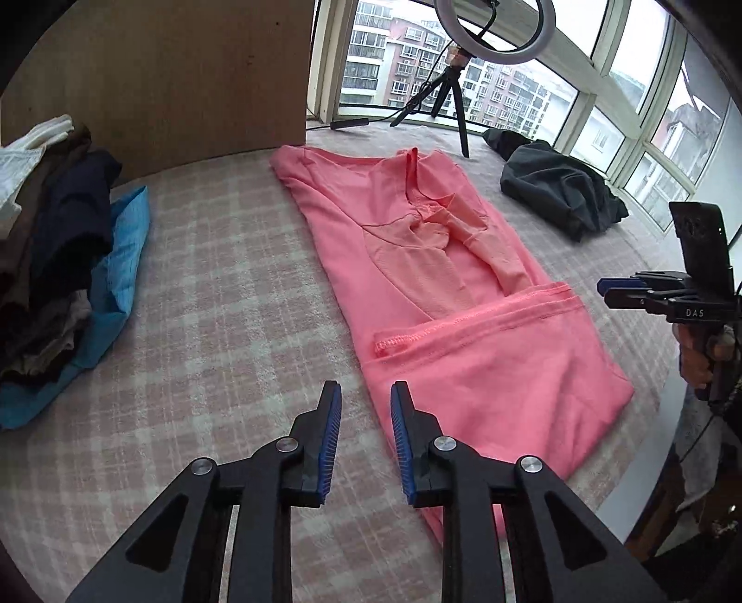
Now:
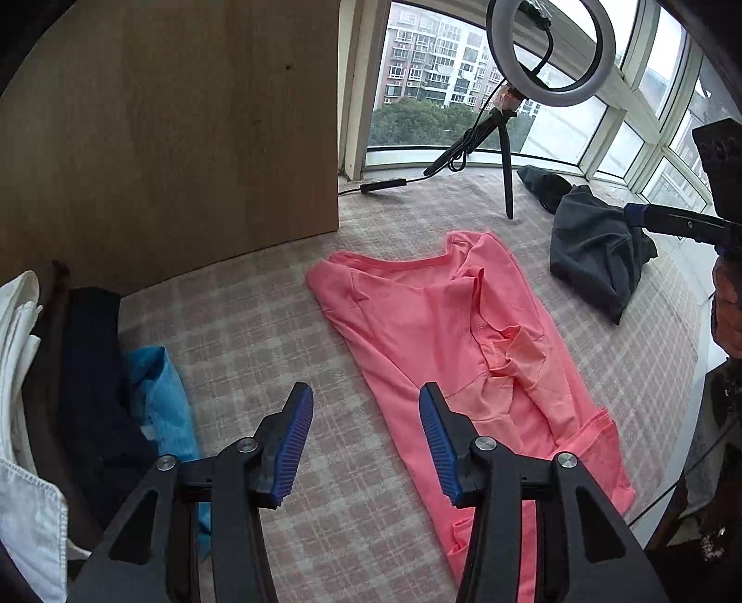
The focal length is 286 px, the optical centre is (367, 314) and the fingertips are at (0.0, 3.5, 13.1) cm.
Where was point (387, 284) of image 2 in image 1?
[338, 167]
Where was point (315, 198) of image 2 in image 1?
[287, 116]
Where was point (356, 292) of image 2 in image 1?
[306, 159]
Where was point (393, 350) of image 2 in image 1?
[333, 195]
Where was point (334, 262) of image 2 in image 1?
[295, 152]
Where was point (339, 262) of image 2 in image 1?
[298, 148]
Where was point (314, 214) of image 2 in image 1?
[286, 128]
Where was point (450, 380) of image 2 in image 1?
[381, 216]
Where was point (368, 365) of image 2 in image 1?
[308, 198]
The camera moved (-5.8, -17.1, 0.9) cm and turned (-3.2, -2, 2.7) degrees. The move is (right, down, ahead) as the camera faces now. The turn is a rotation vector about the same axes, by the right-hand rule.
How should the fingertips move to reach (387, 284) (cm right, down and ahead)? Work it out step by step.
In image 1: (338, 167)
Lens distortion: too large to triangulate
Depth ≈ 30.9 cm
Right of the camera = (x - centre x) * depth / focal length = (387 - 367) * 30.9 / 286 = 2.2 cm
Down from the camera = (y - centre y) * depth / focal length = (284 - 314) * 30.9 / 286 = -3.2 cm
From the fingertips = (right, down, depth) - fingertips = (2.2, -3.2, 30.9) - (0.0, 3.5, 13.1) = (2.2, -6.7, 17.8) cm
Is that point where the fingertips would close? no
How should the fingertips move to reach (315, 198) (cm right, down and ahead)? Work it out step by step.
In image 1: (287, 116)
Lens distortion: too large to triangulate
Depth ≈ 31.5 cm
Right of the camera ≈ -6.2 cm
Down from the camera ≈ -13.7 cm
From the fingertips = (right, down, depth) - fingertips = (-6.2, -13.7, 31.5) - (0.0, 3.5, 13.1) = (-6.2, -17.2, 18.4) cm
Is that point where the fingertips would close? no
